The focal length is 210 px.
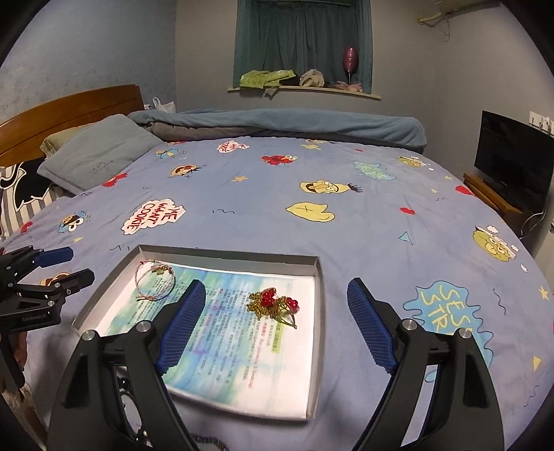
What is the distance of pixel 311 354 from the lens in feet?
0.607

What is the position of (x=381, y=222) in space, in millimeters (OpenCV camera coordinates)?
(212, -10, 387)

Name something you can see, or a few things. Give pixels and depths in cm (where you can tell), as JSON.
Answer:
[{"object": "grey pillow", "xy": [100, 152], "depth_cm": 71.2}, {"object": "pink cord bracelet", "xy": [154, 282]}, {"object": "rolled blue duvet", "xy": [294, 125], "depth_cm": 104.2}, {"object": "shallow grey tray", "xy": [320, 312], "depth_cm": 20.2}, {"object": "black TV", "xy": [516, 162]}]

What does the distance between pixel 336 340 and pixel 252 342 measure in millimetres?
89

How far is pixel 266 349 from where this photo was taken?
19.5cm

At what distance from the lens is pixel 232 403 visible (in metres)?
0.142

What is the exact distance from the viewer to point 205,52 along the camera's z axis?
65.47 inches

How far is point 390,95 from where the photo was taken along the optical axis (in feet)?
5.532

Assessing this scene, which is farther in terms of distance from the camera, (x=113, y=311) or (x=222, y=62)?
(x=222, y=62)

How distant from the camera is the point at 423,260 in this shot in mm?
285

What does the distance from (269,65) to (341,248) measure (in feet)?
9.098

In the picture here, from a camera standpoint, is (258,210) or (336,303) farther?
(258,210)

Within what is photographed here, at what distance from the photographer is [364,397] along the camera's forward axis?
13.8 cm

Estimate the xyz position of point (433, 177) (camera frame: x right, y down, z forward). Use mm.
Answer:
(583, -184, 605)

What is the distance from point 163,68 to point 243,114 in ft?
5.067

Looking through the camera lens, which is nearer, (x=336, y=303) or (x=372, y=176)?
(x=336, y=303)

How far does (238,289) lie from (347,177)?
1.565 ft

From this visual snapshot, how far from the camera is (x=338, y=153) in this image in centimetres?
81.1
